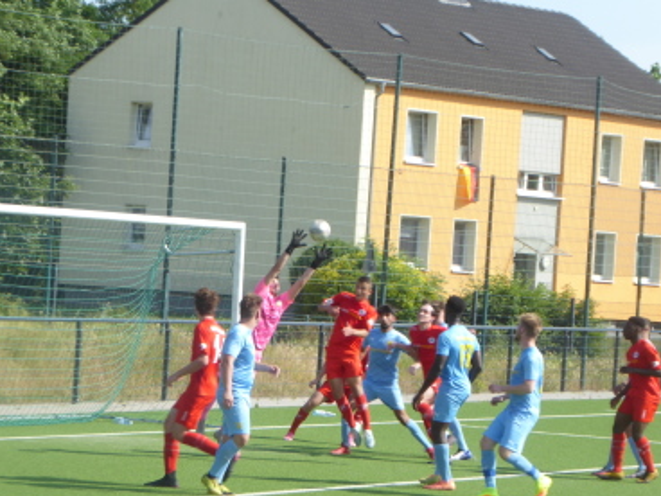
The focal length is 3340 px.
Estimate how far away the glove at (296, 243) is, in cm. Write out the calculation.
Opposite edges: (303, 230), (290, 255)
Actual size ≈ 32.6 cm
Size in the image = √((303 - 290)² + (255 - 230)²) = 28 px
Distance = focal length · actual size / size in the image = 3340 · 32.6 / 28 = 3888.7 cm
